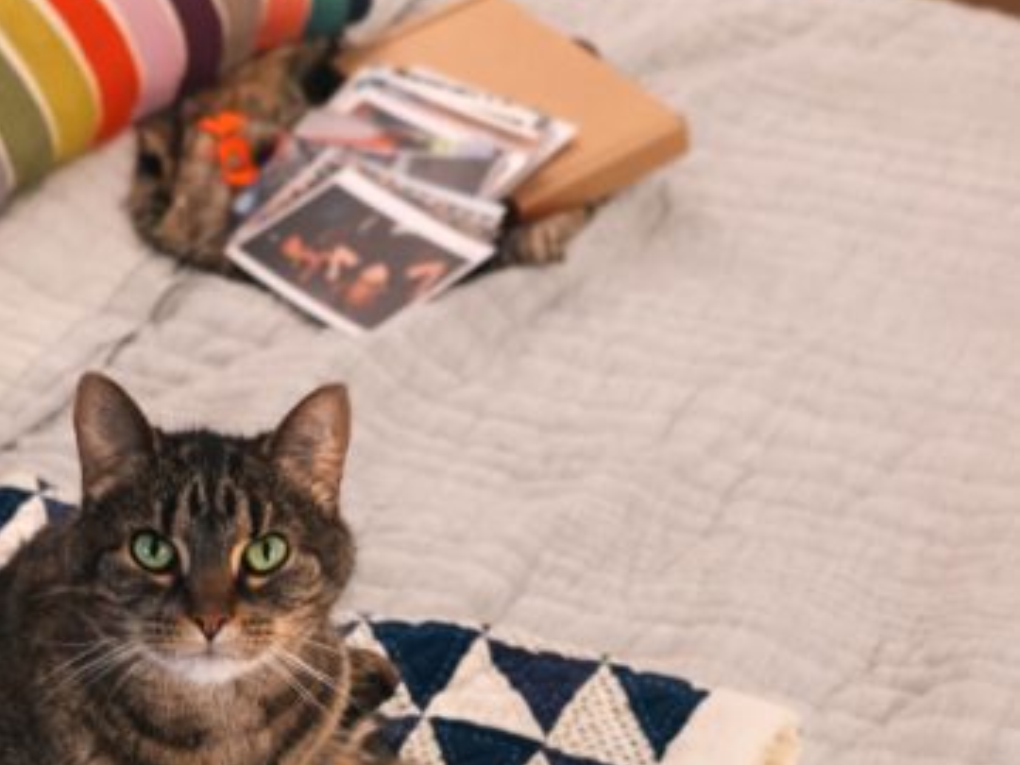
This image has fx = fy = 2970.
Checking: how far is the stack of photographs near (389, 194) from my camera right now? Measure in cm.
179
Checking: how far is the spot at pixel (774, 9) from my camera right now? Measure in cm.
198
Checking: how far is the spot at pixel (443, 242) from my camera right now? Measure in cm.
174
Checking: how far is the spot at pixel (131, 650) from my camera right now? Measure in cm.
122
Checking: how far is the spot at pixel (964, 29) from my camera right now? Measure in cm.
196
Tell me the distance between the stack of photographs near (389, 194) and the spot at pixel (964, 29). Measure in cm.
45
